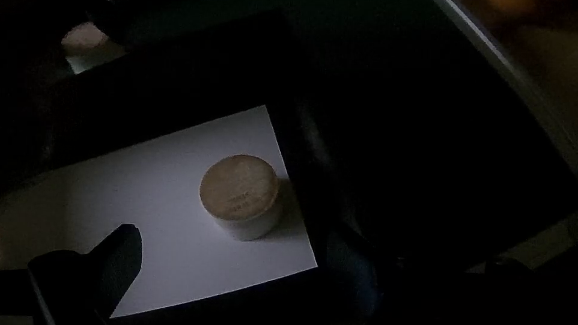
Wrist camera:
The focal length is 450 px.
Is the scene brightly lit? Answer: No, it is dim
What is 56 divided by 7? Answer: 8
What width must the gripper clear to close on the wooden-lidded jar at pixel (238,196)? Answer: Approximately 0.038 m.
Say the depth of the wooden-lidded jar at pixel (238,196). Answer: Approximately 0.217 m.
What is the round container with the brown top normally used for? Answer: Holding or storing things
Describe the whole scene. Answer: In a dimly lit setting, a short round white container with a brown top sits on a white rectangular surface surrounded by black. A similar pale object with a brownish top is partly in shadow at the upper left. Dark gripper parts show near the bottom of the view.
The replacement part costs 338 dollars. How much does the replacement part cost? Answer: 338 dollars
